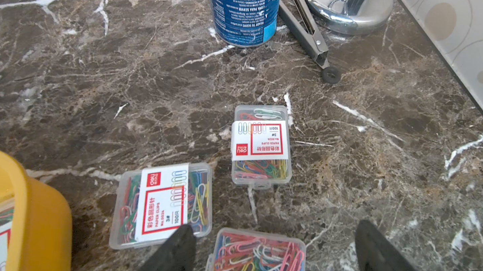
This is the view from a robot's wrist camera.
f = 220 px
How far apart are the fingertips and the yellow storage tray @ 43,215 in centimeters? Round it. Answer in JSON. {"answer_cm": 15}
